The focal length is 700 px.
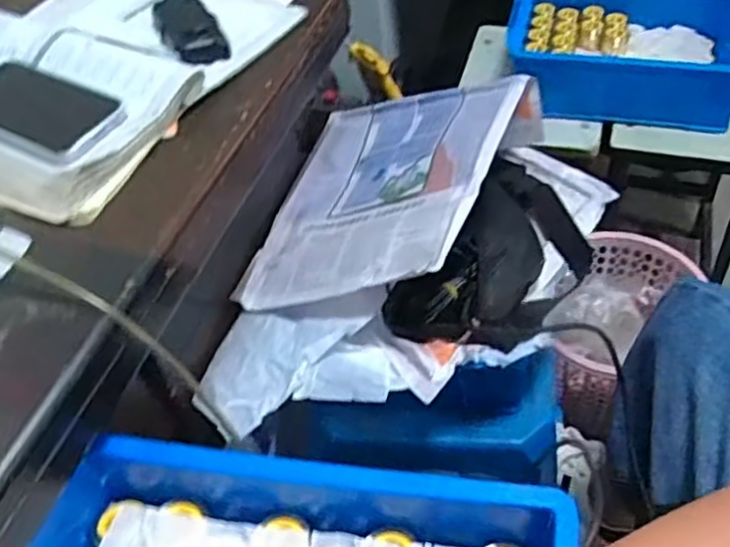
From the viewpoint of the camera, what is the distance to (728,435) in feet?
1.685

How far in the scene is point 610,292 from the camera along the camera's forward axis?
1.129 m

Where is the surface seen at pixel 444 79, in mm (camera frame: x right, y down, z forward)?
(213, -515, 1861)

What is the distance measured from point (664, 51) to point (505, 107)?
0.508 m

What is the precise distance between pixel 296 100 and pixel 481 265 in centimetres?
28.7

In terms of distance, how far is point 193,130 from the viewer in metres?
0.594

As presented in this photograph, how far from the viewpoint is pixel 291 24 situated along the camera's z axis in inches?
27.23

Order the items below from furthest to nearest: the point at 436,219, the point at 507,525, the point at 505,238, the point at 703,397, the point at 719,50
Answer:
the point at 719,50 → the point at 505,238 → the point at 436,219 → the point at 703,397 → the point at 507,525

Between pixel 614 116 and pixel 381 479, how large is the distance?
2.556 ft

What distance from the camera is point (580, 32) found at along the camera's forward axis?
3.579ft

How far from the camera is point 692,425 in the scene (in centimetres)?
54.7

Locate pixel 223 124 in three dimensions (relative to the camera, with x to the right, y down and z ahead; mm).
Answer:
(-116, -125, 603)

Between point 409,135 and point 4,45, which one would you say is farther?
point 409,135

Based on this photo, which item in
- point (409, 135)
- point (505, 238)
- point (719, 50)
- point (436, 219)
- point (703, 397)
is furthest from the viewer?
point (719, 50)

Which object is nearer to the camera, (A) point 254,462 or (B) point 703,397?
(A) point 254,462

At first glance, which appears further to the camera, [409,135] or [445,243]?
[409,135]

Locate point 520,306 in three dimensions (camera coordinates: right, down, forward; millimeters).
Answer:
(151, 32, 669)

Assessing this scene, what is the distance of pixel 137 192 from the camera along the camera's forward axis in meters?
0.552

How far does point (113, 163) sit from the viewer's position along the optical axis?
22.13 inches

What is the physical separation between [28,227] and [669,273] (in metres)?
0.930

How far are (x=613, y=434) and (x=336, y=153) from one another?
46.0 centimetres

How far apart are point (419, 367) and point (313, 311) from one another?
12.3cm

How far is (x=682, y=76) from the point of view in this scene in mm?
950
